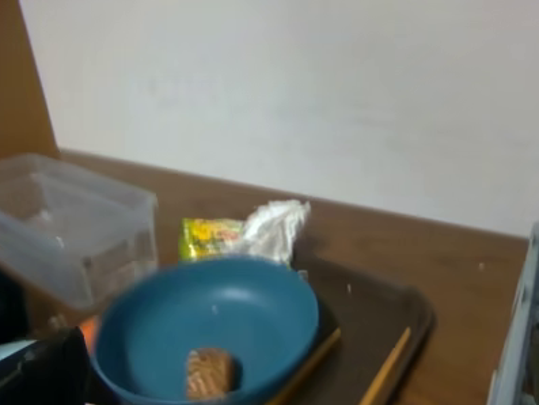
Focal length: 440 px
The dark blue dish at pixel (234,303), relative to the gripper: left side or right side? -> Left
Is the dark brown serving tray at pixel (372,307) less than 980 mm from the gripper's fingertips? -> Yes
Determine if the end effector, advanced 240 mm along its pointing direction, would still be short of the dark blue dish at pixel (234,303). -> Yes
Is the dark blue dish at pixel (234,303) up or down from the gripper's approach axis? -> Down
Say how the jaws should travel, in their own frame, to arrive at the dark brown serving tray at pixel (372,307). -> Right by 72 mm, then down by 234 mm, then forward by 315 mm
